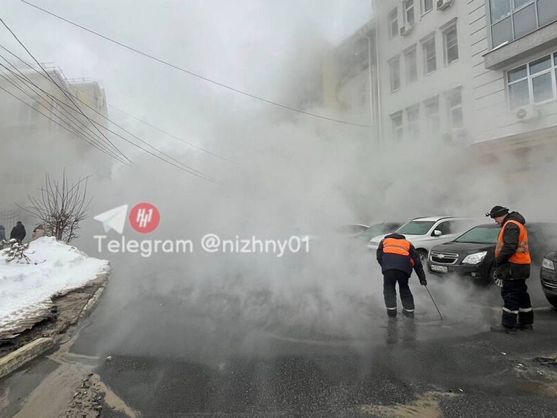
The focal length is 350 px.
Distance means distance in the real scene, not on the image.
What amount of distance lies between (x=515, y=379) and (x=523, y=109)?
7.48 meters

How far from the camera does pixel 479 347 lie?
305 centimetres

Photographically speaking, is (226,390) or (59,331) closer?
(226,390)

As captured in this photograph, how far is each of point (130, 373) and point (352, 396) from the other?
162 cm

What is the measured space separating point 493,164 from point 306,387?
284 inches

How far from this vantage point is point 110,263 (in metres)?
7.83

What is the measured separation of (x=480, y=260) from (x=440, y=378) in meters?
3.23

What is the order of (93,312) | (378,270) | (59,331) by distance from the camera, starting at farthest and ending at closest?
(378,270), (93,312), (59,331)

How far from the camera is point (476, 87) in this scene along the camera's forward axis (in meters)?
9.05

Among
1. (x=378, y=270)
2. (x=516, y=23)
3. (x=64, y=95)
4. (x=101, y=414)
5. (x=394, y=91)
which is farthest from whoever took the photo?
(x=64, y=95)

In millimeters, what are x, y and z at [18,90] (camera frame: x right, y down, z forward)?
(-10532, -4810, 14248)

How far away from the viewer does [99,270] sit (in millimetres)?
6410

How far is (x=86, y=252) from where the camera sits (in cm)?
976

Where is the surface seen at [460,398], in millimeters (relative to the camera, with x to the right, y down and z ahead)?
(1138, 1184, 2203)

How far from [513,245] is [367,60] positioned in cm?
727

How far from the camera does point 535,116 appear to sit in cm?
769

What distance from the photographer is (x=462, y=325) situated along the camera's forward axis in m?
3.66

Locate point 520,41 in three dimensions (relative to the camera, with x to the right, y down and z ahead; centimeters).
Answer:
(563, -391, 821)

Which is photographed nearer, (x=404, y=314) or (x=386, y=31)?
(x=404, y=314)

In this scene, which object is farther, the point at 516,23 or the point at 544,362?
the point at 516,23

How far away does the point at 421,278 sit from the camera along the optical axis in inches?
161

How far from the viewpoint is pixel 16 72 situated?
12.0m

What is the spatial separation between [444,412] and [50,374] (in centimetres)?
278
